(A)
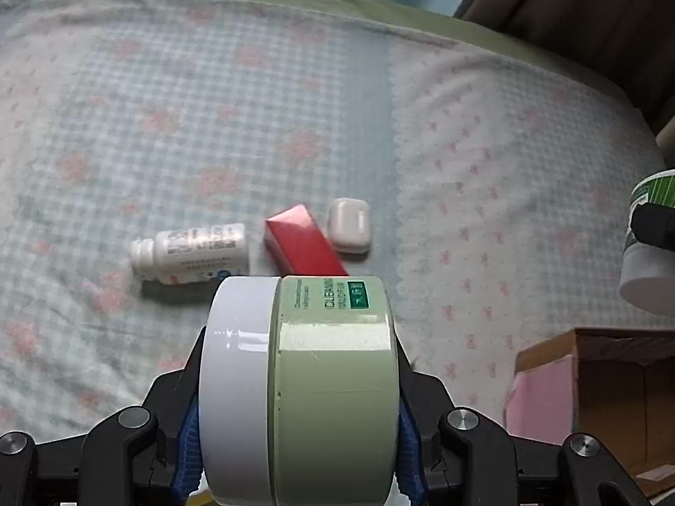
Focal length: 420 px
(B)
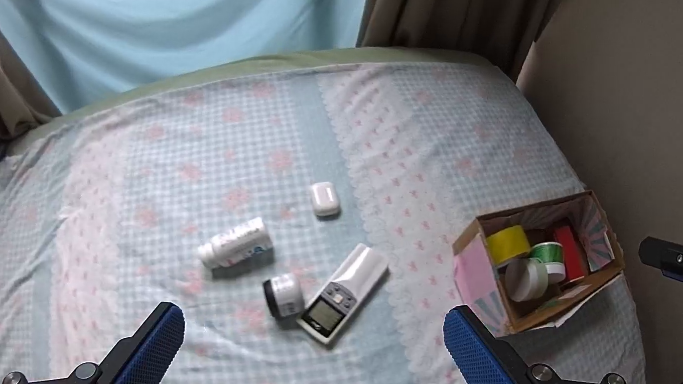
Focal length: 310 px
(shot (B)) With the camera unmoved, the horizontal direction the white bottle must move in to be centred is right.
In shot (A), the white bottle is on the left.
